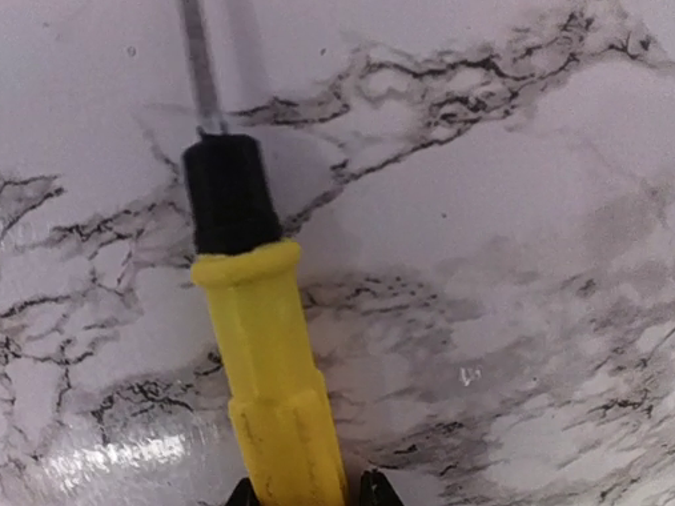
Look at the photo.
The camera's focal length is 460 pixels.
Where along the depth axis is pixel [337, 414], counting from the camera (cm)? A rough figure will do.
The camera is 9 cm from pixel [337, 414].

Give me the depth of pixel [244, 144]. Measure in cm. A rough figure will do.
Somewhere near 8 cm.

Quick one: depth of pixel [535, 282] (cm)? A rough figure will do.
I'd estimate 9 cm.

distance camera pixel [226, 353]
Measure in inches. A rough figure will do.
Its depth is about 3 in.

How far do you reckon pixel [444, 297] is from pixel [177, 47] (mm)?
They're about 73 mm apart.

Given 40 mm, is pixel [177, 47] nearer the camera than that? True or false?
false

